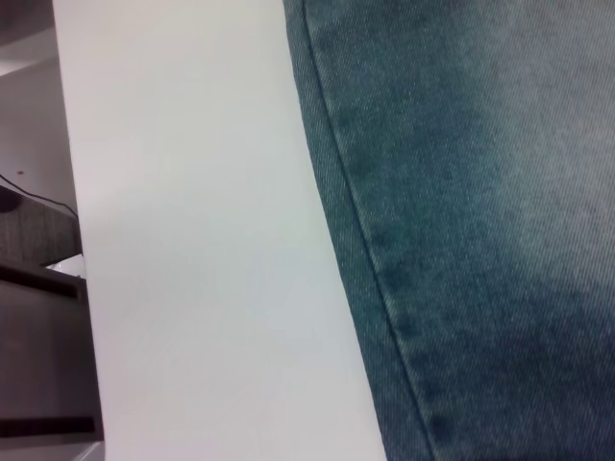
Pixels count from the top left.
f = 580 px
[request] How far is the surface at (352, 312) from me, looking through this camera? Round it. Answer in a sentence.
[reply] From the viewpoint of this photo, the surface at (352, 312) is 21 cm away.
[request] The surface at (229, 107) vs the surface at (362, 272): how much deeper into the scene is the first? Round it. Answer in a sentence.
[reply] Along the optical axis, the surface at (229, 107) is offset behind the surface at (362, 272) by 4 cm.
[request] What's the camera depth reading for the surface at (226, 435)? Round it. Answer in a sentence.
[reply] Seen from the camera, the surface at (226, 435) lies at a depth of 22 cm.
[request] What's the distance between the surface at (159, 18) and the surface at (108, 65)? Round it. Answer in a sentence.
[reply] In the real scene, the surface at (159, 18) and the surface at (108, 65) are separated by 3 cm, point to point.
